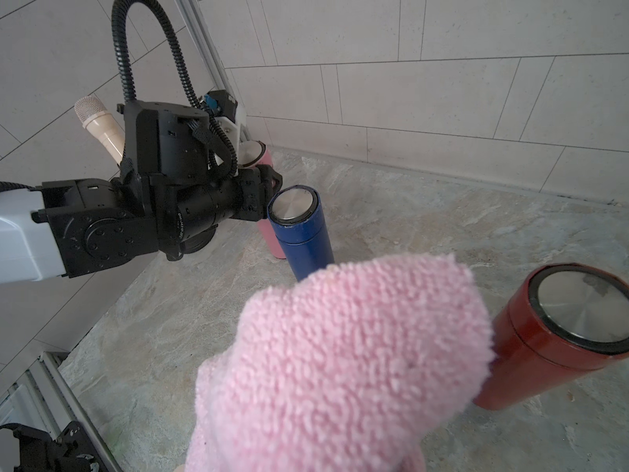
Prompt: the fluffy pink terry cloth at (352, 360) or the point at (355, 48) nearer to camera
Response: fluffy pink terry cloth at (352, 360)

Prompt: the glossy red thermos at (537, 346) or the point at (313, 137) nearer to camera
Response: glossy red thermos at (537, 346)

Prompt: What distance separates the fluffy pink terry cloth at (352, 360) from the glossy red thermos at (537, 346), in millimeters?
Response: 223

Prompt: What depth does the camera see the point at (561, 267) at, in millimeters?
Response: 212

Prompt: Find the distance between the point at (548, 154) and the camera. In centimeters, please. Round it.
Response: 48

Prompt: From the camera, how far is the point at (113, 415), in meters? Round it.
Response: 0.43

